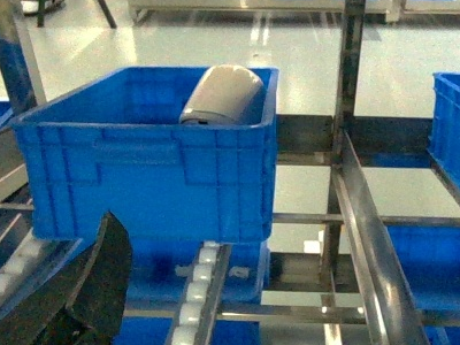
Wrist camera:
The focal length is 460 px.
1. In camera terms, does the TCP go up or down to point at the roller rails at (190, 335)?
Down
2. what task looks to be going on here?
Probably handling bins on a rack
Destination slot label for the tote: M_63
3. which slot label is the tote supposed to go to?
M_63
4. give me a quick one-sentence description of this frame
A blue plastic bin holding a whitish cylindrical item sits on a metal flow rack with roller rails, with more blue bins around it and a dark gripper finger at the lower left.
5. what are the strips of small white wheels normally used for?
Letting bins roll along easily
